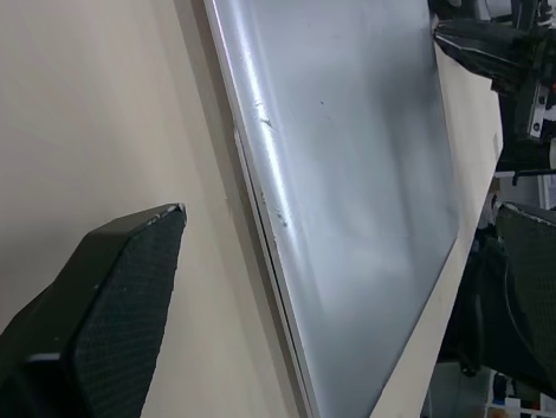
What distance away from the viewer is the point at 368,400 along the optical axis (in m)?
0.19

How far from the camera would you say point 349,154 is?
0.19 meters

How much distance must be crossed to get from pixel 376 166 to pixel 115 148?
0.434ft

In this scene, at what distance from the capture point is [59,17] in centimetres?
10.1

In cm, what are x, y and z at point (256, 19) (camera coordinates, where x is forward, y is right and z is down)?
(13.8, -0.7, -5.7)

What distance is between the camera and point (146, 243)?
3.22 inches

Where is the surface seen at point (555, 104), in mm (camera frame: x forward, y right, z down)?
(290, 182, -68)

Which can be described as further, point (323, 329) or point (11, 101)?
point (323, 329)

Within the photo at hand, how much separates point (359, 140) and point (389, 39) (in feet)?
0.25

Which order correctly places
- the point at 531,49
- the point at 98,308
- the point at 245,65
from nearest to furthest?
the point at 98,308
the point at 245,65
the point at 531,49

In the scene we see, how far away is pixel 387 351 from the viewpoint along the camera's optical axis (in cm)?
21.4

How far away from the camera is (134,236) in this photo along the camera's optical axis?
0.255 feet

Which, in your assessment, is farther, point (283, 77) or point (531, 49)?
point (531, 49)

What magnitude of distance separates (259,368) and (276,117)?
0.08 metres

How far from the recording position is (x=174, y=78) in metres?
0.12

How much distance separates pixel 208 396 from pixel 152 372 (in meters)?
0.05

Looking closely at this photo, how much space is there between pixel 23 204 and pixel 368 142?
147 mm

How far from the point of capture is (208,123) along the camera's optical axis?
132 millimetres

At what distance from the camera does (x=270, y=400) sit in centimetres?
14.9

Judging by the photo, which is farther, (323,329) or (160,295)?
(323,329)

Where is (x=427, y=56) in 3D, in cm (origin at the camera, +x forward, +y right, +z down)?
(28.9, 9.6, -9.8)

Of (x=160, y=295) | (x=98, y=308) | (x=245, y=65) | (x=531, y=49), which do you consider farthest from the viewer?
(x=531, y=49)

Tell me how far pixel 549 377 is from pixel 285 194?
88 millimetres
